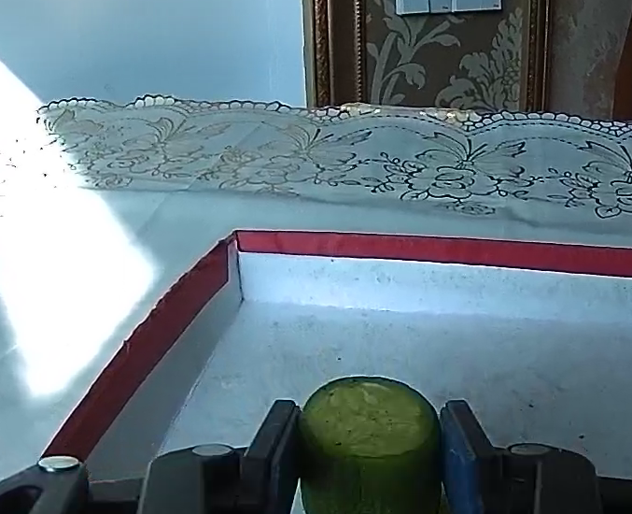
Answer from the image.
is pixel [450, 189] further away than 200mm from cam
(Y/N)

Y

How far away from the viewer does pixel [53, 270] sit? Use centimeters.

35.6cm or so.

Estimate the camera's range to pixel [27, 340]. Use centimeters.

I'd estimate 29.6cm.

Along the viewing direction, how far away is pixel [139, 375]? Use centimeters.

That's 23.4cm.

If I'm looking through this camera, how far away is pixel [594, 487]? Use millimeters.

87mm.

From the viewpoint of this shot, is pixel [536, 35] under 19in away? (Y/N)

N

